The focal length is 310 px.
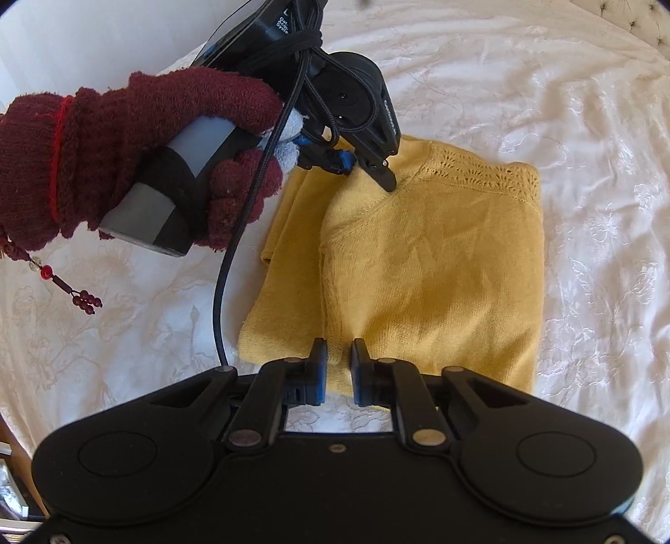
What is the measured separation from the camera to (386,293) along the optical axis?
0.660 ft

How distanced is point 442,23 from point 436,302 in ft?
2.20

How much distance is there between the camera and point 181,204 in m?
0.13

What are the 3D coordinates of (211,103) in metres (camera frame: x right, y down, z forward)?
(-0.061, -0.083, 0.124)

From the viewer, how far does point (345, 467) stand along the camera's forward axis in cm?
4.9

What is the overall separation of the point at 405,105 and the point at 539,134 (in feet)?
0.58

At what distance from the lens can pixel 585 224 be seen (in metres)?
0.24

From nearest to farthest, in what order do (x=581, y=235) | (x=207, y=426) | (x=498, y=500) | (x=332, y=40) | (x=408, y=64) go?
(x=498, y=500), (x=207, y=426), (x=581, y=235), (x=408, y=64), (x=332, y=40)

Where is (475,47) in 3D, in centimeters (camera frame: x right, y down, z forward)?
(26.0, -43.7, 43.1)

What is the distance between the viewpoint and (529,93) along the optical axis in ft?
1.16

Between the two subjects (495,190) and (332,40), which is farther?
(332,40)

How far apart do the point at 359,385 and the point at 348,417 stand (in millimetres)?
114

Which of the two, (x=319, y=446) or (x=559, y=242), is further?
(x=559, y=242)

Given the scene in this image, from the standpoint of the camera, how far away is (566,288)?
8.56 inches

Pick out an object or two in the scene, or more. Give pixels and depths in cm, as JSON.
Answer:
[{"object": "bed", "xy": [565, 125], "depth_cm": 30.5}]

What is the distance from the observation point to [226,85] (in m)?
0.12

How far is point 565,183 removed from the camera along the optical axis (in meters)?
0.27

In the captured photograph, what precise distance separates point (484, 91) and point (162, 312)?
0.49 meters
